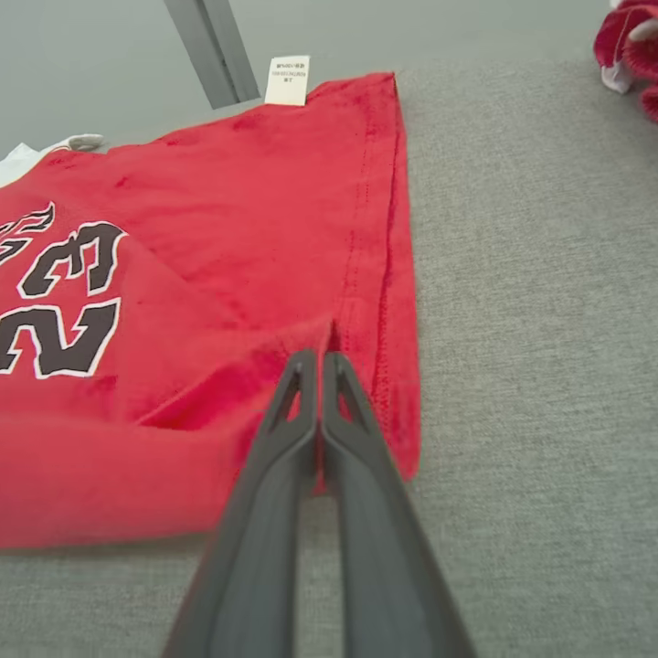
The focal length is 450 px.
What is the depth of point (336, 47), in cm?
59.6
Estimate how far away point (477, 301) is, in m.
0.179
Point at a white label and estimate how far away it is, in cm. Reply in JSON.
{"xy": [289, 67], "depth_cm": 28.5}
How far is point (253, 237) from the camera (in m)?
0.232
